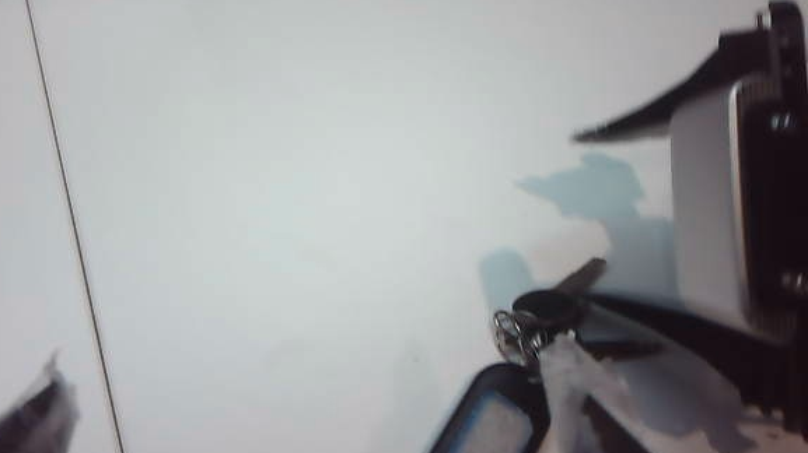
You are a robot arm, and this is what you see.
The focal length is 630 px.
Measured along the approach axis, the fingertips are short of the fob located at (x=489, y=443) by 0.10 meters.
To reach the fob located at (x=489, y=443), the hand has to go right.
